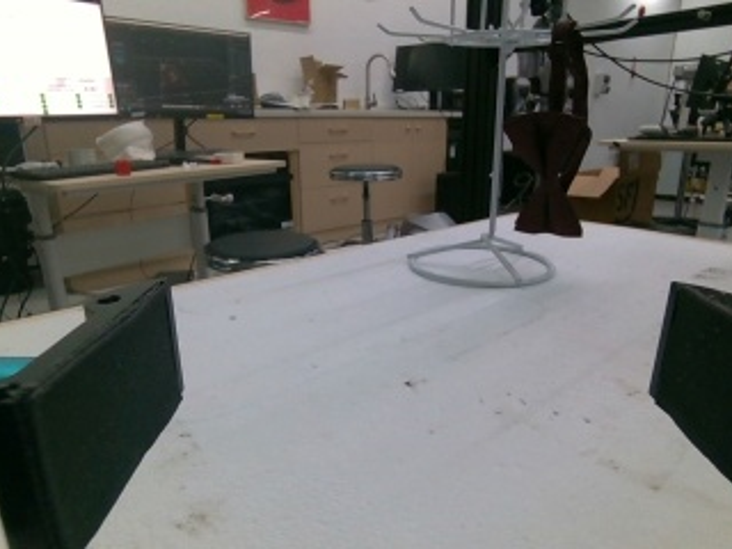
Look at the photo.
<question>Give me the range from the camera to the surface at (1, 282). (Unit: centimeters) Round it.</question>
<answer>234 centimeters</answer>
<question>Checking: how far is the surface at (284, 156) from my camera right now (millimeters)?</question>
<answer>2815 millimeters</answer>
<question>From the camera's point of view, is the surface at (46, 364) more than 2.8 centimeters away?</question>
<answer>Yes</answer>
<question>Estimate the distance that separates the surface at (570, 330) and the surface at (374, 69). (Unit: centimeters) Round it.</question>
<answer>338 centimeters</answer>
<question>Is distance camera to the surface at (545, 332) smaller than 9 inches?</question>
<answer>No</answer>
